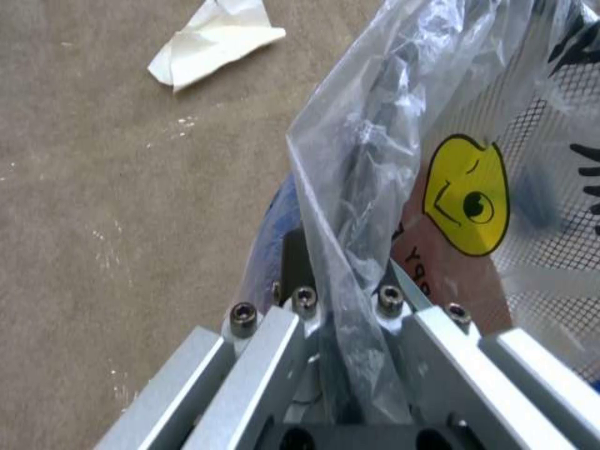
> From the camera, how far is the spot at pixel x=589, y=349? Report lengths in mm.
~172 mm
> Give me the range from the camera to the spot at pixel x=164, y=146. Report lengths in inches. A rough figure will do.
~19 in
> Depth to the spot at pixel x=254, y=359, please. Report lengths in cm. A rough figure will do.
~8 cm
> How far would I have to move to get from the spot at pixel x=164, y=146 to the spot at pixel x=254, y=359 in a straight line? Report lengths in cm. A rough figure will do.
~48 cm
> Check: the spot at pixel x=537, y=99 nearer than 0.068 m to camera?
no
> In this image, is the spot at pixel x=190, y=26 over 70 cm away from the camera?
no
